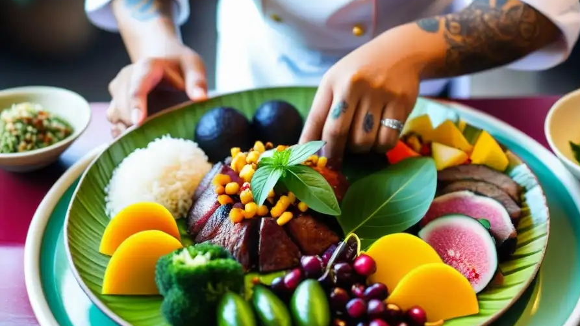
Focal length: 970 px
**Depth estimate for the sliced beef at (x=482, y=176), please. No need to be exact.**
About 93 cm.

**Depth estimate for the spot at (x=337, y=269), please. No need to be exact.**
About 78 cm.

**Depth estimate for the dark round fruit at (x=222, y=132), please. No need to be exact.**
About 97 cm.

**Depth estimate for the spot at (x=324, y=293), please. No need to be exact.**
About 76 cm.

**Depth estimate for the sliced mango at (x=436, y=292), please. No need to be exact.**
About 77 cm.

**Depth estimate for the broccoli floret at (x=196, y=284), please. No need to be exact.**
About 75 cm.

